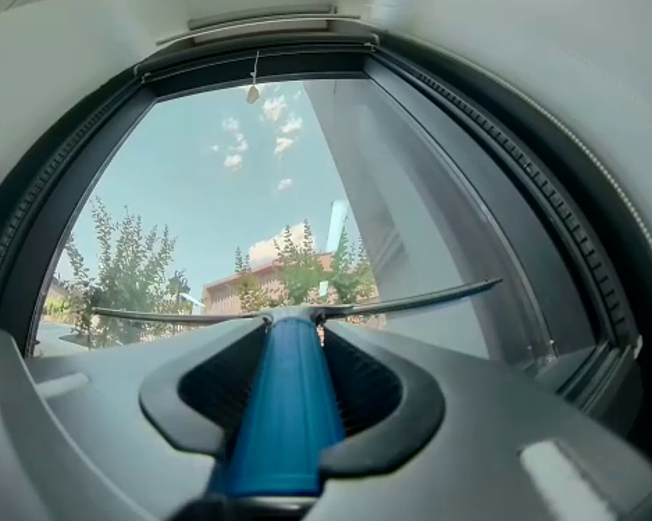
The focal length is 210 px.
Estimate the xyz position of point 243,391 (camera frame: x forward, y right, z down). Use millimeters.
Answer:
(83, -34, 59)

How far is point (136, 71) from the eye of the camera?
0.926 ft

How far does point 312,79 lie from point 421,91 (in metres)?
0.348

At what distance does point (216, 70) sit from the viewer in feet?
1.166

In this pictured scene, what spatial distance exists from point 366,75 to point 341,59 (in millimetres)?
91

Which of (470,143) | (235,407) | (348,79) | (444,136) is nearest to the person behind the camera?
(235,407)

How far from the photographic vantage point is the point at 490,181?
23.6 centimetres

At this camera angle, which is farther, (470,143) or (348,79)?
(348,79)

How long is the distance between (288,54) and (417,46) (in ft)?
1.040

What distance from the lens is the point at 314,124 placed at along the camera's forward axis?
45.8 centimetres

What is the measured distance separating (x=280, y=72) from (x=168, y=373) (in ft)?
2.175

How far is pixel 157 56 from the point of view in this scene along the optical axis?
0.356 meters

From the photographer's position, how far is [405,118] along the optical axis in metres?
0.385

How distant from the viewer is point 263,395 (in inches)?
2.70

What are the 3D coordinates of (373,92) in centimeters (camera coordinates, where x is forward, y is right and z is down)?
(44.5, 14.1, -43.5)

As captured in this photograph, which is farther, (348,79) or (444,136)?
(348,79)

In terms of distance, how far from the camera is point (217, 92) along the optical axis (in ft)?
1.328

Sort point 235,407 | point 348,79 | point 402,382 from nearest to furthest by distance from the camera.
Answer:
point 402,382 → point 235,407 → point 348,79

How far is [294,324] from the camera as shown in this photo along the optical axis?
106 mm

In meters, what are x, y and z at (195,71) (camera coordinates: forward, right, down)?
(0.338, -0.330, -0.481)

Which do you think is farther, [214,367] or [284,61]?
[284,61]

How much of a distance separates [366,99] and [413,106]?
7.74 inches

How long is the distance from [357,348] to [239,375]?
0.162 ft
